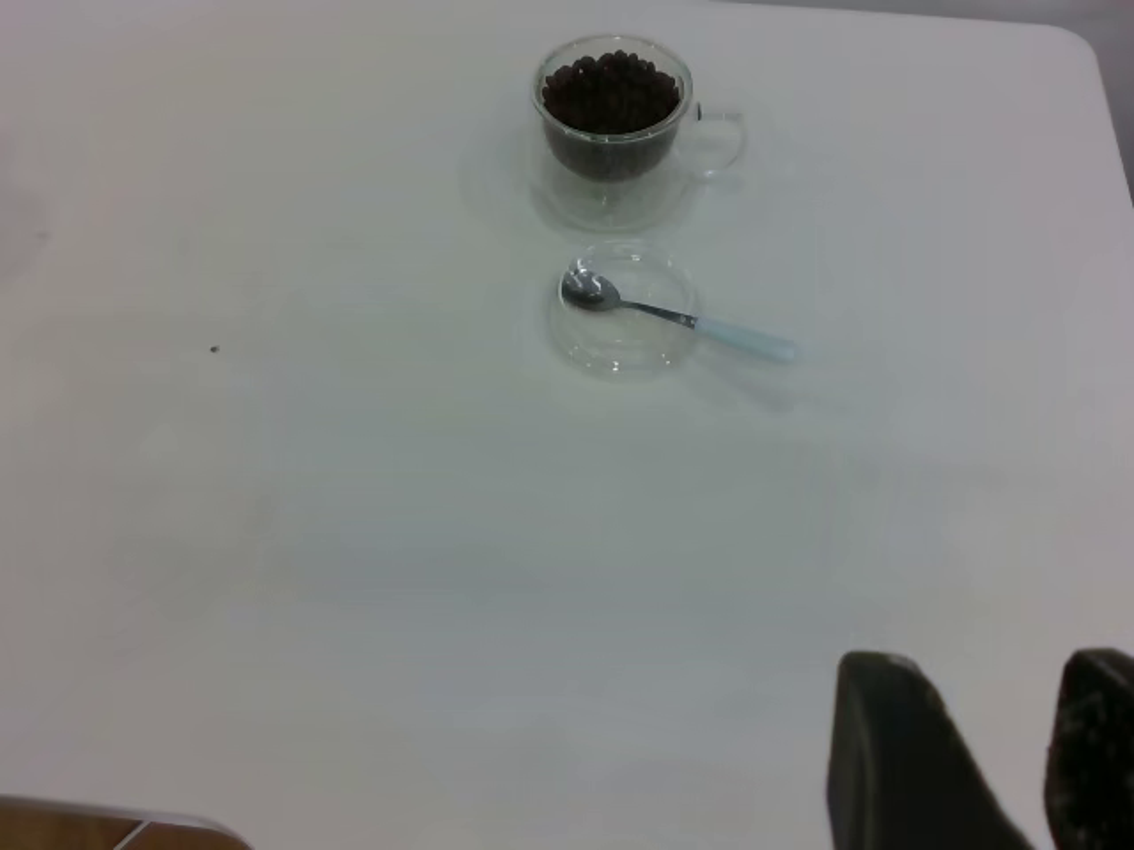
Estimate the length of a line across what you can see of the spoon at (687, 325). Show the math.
Physical size: about 13.2 cm
Edges: (562, 278), (785, 362)
Size in pixels = sqrt((785 - 562)^2 + (362 - 278)^2) = 238 px
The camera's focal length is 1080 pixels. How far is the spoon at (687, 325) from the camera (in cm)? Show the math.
Depth = focal length * physical size / size in pixels = 1080 * 13.2 / 238 = 59.9 cm
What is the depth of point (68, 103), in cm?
68.3
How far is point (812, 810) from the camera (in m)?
0.450
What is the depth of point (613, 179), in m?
0.605
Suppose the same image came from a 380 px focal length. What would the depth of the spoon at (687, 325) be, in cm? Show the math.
Depth = focal length * physical size / size in pixels = 380 * 13.2 / 238 = 21.1 cm
